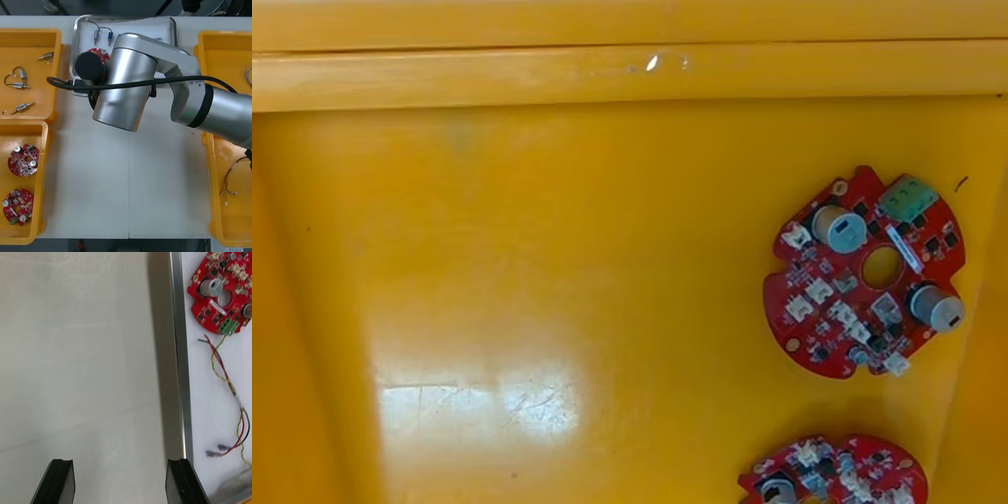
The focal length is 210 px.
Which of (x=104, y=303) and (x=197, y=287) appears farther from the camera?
(x=197, y=287)

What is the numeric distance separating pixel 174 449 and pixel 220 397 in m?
0.088

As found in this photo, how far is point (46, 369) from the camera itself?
0.577 feet

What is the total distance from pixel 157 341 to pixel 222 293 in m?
0.088

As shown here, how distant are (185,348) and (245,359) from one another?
0.369 ft

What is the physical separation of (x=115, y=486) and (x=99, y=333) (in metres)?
0.171

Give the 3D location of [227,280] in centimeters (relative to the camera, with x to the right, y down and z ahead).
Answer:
(10.4, -10.0, 20.8)

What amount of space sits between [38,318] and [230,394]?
0.243m

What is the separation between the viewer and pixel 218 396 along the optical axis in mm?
265

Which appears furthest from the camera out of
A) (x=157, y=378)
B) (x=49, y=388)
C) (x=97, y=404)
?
(x=157, y=378)

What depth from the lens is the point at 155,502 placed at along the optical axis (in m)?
0.272

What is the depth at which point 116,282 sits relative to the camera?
18.0cm

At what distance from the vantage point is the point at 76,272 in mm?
165

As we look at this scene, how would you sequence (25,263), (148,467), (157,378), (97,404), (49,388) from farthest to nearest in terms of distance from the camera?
1. (148,467)
2. (157,378)
3. (97,404)
4. (49,388)
5. (25,263)

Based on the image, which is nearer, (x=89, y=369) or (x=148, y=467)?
(x=89, y=369)

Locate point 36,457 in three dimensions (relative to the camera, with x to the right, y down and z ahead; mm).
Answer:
(-83, 72, 192)

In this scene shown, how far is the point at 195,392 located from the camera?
0.249 m

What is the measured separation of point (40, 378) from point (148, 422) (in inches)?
4.91

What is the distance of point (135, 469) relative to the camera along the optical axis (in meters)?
0.245

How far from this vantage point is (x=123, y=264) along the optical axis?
178mm

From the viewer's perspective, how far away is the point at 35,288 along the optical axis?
0.512 ft

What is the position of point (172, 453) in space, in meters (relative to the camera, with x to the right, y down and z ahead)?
(0.058, 0.093, 0.262)

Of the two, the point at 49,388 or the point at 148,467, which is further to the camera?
the point at 148,467
